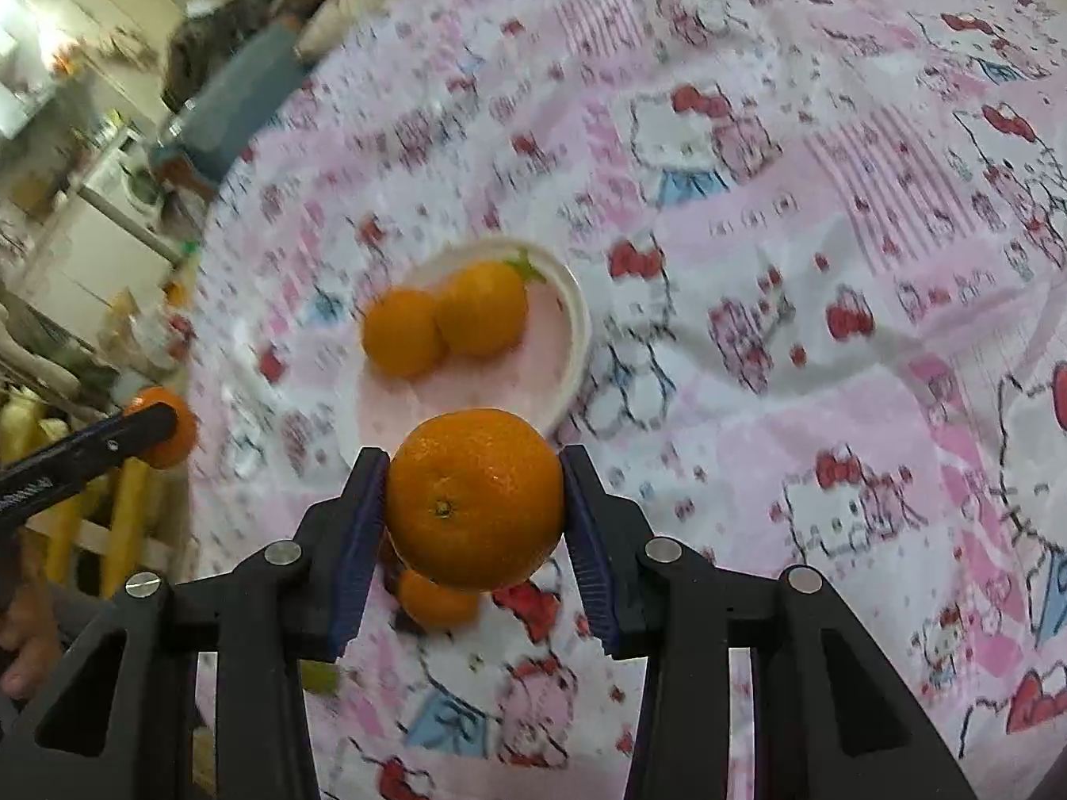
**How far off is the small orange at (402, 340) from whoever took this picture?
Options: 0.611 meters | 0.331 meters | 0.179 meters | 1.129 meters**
0.331 meters

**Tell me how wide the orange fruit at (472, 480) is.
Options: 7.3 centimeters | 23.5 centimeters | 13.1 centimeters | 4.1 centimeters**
4.1 centimeters

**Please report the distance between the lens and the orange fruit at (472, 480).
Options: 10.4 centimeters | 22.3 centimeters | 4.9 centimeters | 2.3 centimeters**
10.4 centimeters

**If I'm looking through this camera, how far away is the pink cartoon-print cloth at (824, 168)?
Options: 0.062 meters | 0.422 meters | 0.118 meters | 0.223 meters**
0.223 meters

